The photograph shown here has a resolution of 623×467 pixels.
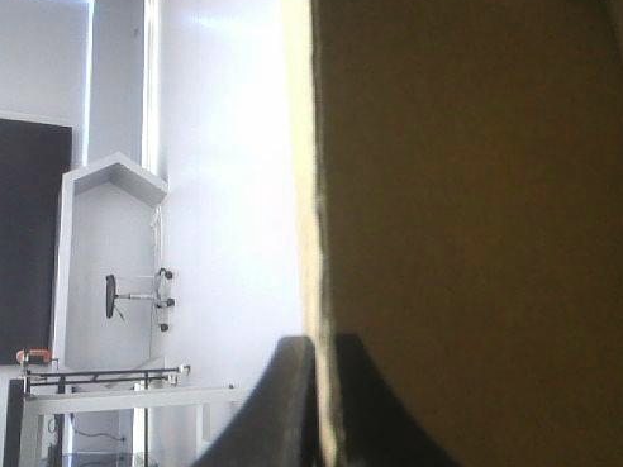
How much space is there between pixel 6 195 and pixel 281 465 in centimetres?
476.7

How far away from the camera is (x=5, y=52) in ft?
14.650

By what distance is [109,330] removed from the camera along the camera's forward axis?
4728mm

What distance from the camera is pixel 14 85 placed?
446.5 cm

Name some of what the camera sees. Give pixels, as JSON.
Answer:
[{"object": "brown board", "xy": [488, 260]}]

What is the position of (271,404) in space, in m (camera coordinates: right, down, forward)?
(-0.006, 0.024, 0.090)

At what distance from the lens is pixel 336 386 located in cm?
9.6

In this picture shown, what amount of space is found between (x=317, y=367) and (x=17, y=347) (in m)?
4.616

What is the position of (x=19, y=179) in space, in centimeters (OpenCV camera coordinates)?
(-203.5, -38.3, 441.4)

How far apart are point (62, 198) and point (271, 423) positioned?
187.78 inches

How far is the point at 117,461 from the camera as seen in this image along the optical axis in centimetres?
469.0

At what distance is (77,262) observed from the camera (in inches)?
185.47

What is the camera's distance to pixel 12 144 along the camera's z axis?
4.428m

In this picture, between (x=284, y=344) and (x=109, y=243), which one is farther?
(x=109, y=243)

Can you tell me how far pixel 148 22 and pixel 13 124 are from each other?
1327 mm

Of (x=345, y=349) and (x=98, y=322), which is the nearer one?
(x=345, y=349)

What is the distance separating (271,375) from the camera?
99mm
